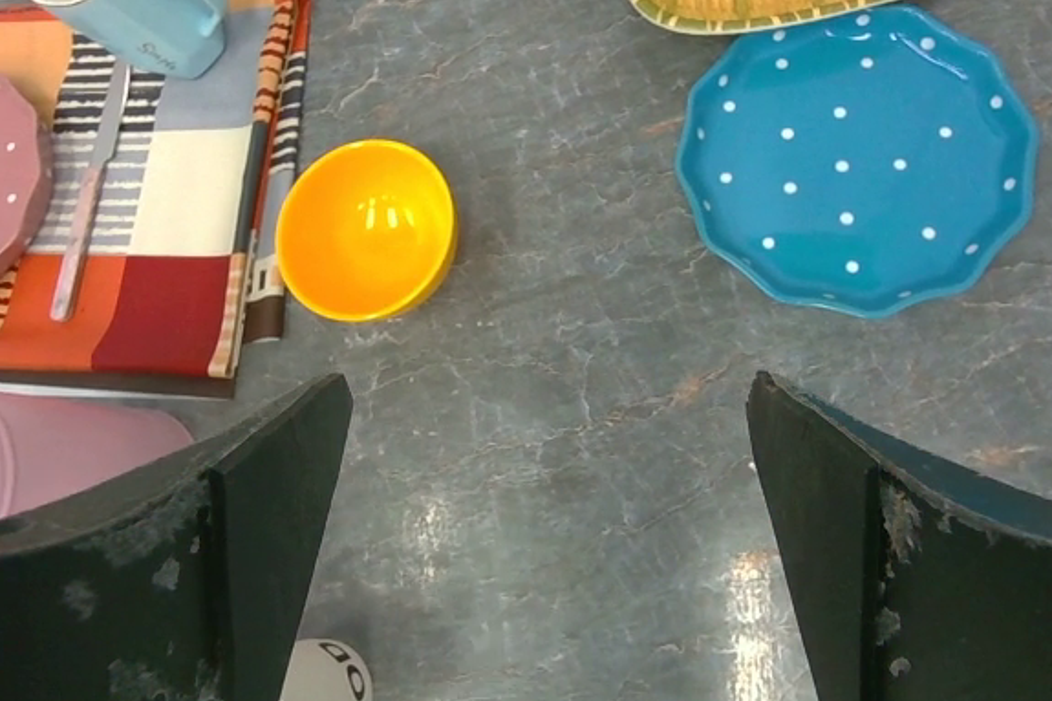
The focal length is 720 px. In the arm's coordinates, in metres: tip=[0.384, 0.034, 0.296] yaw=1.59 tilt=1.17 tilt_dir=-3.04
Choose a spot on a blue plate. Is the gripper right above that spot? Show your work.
Blue plate: pixel (858, 147)
Going straight down, the gripper lands at: (644, 464)
Offset right in the image ≈ 0.137 m
Offset up in the image ≈ 0.181 m
Image right, in the arm's axes = (cos(yaw), sin(yaw)) = (cos(1.59), sin(1.59)) = (-0.019, 1.000)
Image up, in the arm's axes = (-sin(yaw), cos(yaw)) = (-1.000, -0.019)
Move = offset right · image right + offset up · image up = 0.137 · (-0.019, 1.000) + 0.181 · (-1.000, -0.019) = (-0.184, 0.134) m
Goal = tip + move = (0.384, 0.034) + (-0.184, 0.134) = (0.200, 0.168) m
Length of the move = √((-0.184)² + 0.134²) = 0.228 m
Lined up (within 0.02 m)? 0.228 ≥ 0.02, so no
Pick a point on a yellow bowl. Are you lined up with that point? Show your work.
Yellow bowl: pixel (366, 238)
Going straight down, the gripper lands at: (644, 464)
Offset right in the image ≈ -0.167 m
Offset up in the image ≈ 0.140 m
Image right, in the arm's axes = (cos(yaw), sin(yaw)) = (cos(1.59), sin(1.59)) = (-0.019, 1.000)
Image up, in the arm's axes = (-sin(yaw), cos(yaw)) = (-1.000, -0.019)
Move = offset right · image right + offset up · image up = -0.167 · (-0.019, 1.000) + 0.140 · (-1.000, -0.019) = (-0.137, -0.170) m
Goal = tip + move = (0.384, 0.034) + (-0.137, -0.170) = (0.247, -0.136) m
Length of the move = √((-0.137)² + (-0.170)²) = 0.218 m
Lined up (within 0.02 m)? 0.218 ≥ 0.02, so no
